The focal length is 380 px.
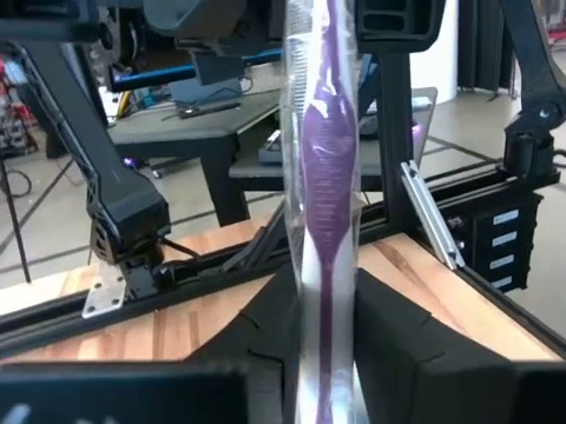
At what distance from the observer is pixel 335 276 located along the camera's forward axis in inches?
3.49

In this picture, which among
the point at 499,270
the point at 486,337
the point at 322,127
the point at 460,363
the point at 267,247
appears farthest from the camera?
the point at 499,270

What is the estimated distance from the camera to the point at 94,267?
60.9cm

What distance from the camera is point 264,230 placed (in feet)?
1.718

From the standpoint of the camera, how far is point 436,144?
3.379m

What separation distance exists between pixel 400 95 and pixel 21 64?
42.9cm

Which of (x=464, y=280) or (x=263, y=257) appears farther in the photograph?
(x=263, y=257)

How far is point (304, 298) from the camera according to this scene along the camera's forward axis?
90 mm

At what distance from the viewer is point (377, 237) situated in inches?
21.73

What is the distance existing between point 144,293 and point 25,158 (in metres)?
5.397

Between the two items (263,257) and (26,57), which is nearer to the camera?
(26,57)

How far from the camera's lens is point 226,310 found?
47.2cm

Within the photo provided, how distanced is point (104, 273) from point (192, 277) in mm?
136

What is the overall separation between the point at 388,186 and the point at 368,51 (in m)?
0.382

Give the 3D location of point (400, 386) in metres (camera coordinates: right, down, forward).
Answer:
(0.021, 0.031, 0.066)

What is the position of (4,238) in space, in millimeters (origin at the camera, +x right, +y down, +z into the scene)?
(-2193, 209, 3004)

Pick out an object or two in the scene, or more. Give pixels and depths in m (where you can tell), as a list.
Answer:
- clear wrapper [321, 177]
- wrapped purple handle [323, 296]: 0.089 m

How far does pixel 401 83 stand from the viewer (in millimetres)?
466
